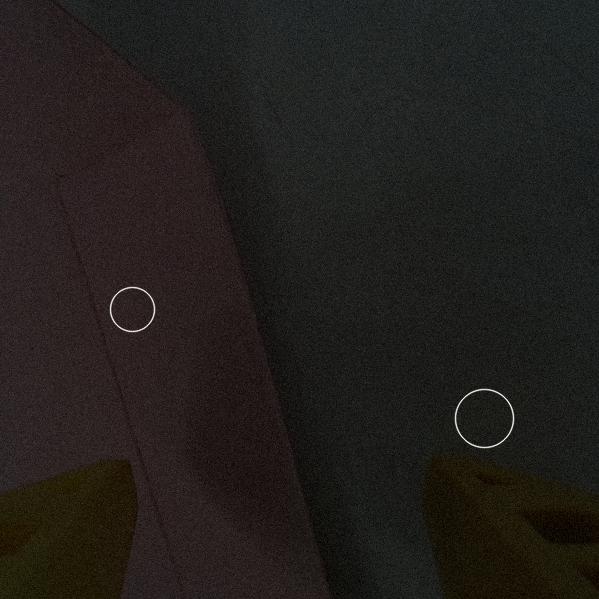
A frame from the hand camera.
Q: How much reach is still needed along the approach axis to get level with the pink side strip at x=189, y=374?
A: 2.1 centimetres
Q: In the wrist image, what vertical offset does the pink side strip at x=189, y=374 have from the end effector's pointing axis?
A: Up by 1.1 centimetres
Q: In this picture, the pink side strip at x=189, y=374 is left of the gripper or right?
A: Left
